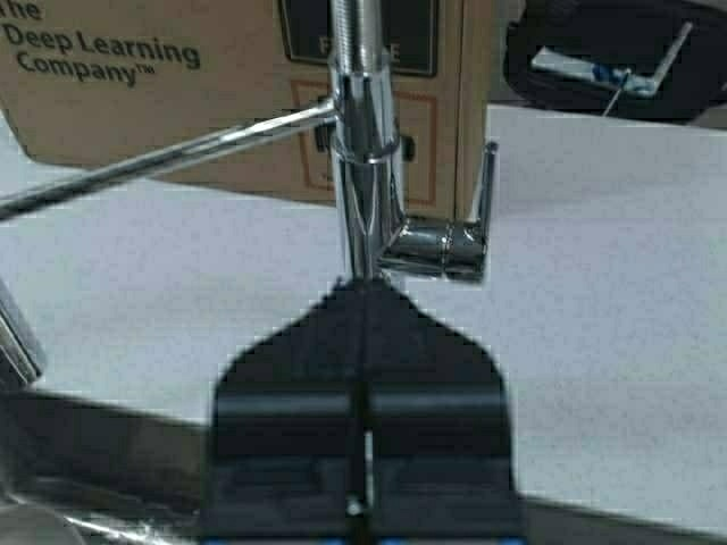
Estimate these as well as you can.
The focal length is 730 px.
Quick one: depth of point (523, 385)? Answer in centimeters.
Estimated at 63.1 centimeters.
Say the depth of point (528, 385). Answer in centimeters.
63.1 centimeters or so.
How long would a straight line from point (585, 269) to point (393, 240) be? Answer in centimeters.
About 30.8 centimeters.
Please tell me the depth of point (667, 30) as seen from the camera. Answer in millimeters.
1688 millimeters from the camera.
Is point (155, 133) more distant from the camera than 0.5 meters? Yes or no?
Yes
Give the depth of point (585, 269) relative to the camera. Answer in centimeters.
Roughly 72.6 centimeters from the viewpoint.
